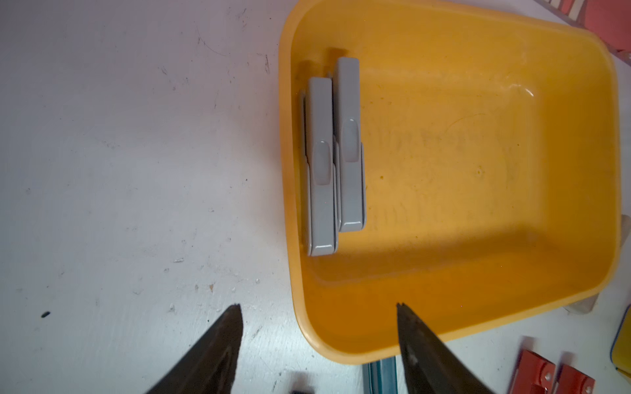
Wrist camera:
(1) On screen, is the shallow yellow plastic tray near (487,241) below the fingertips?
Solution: No.
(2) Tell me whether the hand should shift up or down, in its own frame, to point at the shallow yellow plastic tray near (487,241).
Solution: Down.
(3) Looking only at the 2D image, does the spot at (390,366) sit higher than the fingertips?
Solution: No.
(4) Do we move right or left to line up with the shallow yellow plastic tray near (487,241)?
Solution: Right.
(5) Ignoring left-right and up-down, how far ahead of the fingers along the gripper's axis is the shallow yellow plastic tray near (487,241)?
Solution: 15.6 cm.
